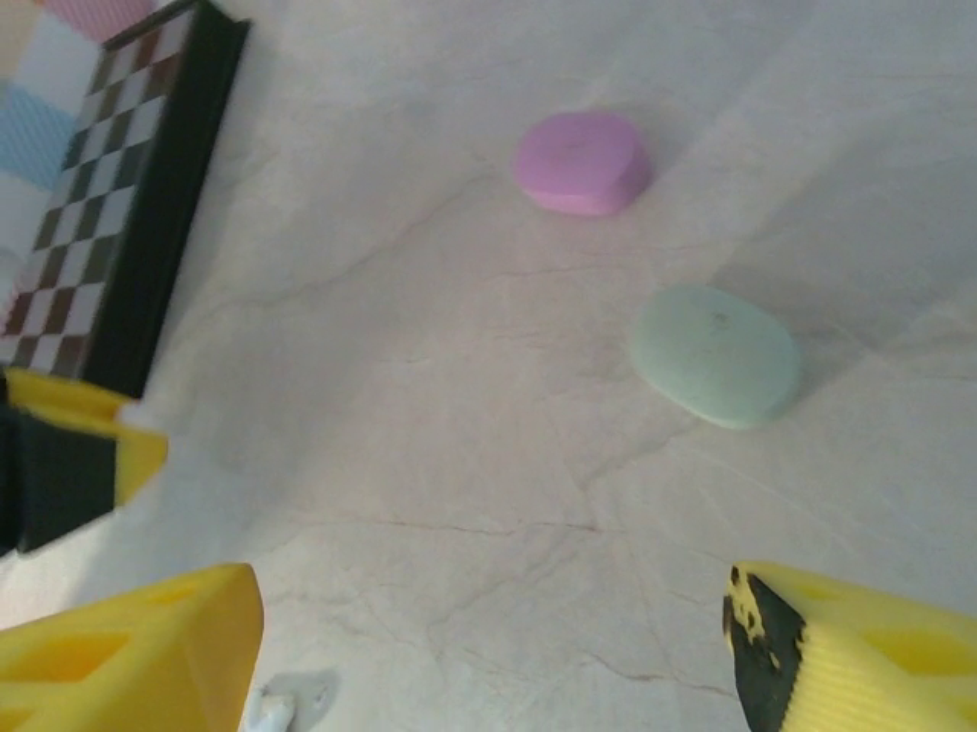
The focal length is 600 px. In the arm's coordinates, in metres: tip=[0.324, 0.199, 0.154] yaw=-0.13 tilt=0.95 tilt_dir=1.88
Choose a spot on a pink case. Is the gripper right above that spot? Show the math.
Pink case: at (579, 160)
Going straight down, the gripper lands at: (699, 594)
Error right in the picture ≈ -0.019 m
Error up in the picture ≈ 0.171 m
Picture right, in the arm's axes = (cos(yaw), sin(yaw)) = (cos(-0.13), sin(-0.13)) = (0.992, -0.130)
Picture up, in the arm's axes = (-sin(yaw), cos(yaw)) = (0.130, 0.992)
Move = error right × picture right + error up × picture up = -0.019 × (0.992, -0.130) + 0.171 × (0.130, 0.992) = (0.003, 0.172) m
Target = tip + move = (0.324, 0.199) + (0.003, 0.172) = (0.327, 0.371) m
Distance to move = √(0.003² + 0.172²) = 0.172 m
Lined up (within 0.02 m)? 0.172 ≥ 0.02, so no
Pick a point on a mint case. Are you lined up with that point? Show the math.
Mint case: at (716, 356)
Going straight down, the gripper lands at: (699, 594)
Error right in the picture ≈ 0.022 m
Error up in the picture ≈ 0.074 m
Picture right, in the arm's axes = (cos(yaw), sin(yaw)) = (cos(-0.13), sin(-0.13)) = (0.992, -0.130)
Picture up, in the arm's axes = (-sin(yaw), cos(yaw)) = (0.130, 0.992)
Move = error right × picture right + error up × picture up = 0.022 × (0.992, -0.130) + 0.074 × (0.130, 0.992) = (0.031, 0.071) m
Target = tip + move = (0.324, 0.199) + (0.031, 0.071) = (0.355, 0.270) m
Distance to move = √(0.031² + 0.071²) = 0.077 m
Lined up (within 0.02 m)? 0.077 ≥ 0.02, so no
